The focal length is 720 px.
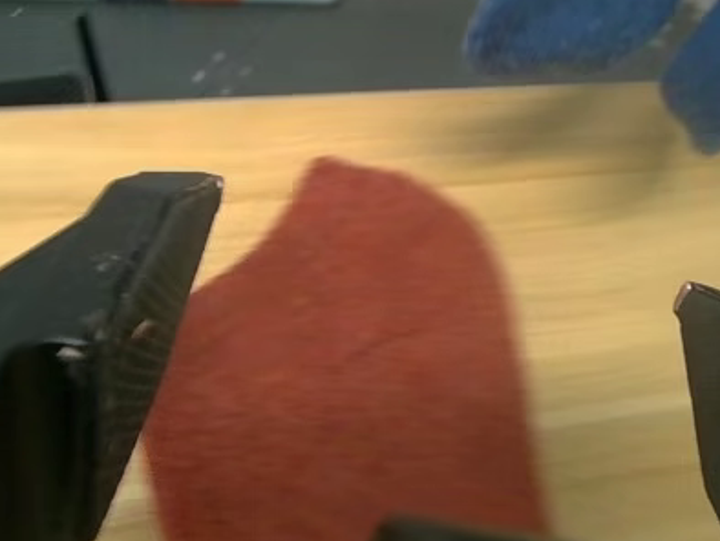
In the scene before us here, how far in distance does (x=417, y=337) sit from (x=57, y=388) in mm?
98

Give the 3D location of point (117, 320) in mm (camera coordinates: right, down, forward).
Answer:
(-22, 4, 67)

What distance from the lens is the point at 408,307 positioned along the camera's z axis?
0.518 ft

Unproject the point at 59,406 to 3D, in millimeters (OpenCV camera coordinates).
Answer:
(-26, 12, 66)

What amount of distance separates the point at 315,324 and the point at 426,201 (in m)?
0.042

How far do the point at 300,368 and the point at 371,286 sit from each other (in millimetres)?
25

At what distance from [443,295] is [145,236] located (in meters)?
0.094

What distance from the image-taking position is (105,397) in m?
0.066

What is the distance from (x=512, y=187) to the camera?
177 mm

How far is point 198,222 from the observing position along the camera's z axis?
8.8cm

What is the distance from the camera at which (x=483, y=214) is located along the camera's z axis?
0.565 ft

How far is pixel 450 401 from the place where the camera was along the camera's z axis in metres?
0.147

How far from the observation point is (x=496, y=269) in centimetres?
16.4

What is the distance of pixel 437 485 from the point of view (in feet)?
0.455

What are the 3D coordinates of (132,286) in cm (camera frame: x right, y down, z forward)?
(-2.1, 0.1, 7.0)

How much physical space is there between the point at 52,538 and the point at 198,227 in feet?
0.118

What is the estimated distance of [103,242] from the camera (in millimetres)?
74

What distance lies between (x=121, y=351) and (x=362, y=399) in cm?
8.4
